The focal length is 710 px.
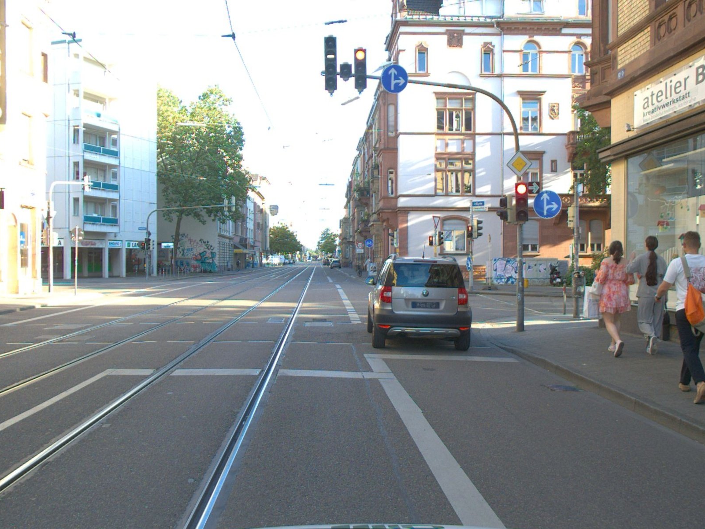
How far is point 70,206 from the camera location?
188 feet

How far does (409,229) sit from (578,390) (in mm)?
39460

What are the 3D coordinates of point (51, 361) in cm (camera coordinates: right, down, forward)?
(-488, 149, 1151)

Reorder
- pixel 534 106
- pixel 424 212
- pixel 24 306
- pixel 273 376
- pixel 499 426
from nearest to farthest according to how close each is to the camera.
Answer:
pixel 499 426 < pixel 273 376 < pixel 24 306 < pixel 424 212 < pixel 534 106

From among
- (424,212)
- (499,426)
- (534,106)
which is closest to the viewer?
(499,426)

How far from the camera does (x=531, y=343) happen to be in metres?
13.5

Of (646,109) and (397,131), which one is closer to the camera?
(646,109)

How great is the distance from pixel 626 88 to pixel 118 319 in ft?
46.2

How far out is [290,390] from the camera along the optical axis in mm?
8637

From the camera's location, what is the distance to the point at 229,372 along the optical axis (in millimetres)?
10006

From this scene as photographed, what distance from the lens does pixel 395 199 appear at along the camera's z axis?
164 feet

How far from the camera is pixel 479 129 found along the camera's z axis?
48734 millimetres

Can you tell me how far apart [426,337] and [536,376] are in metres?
2.59

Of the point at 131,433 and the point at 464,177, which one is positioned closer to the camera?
the point at 131,433

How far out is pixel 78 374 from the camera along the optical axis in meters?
10.1

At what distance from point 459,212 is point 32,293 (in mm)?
28575

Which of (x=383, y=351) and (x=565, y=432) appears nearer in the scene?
(x=565, y=432)

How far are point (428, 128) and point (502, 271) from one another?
1096cm

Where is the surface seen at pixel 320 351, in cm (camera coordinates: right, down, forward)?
(-55, 145, 1246)

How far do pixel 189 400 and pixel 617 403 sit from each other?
502cm

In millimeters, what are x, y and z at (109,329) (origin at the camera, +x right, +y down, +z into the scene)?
(-5754, 1467, 16874)

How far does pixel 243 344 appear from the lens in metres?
13.4

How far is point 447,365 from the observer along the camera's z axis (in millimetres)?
10997
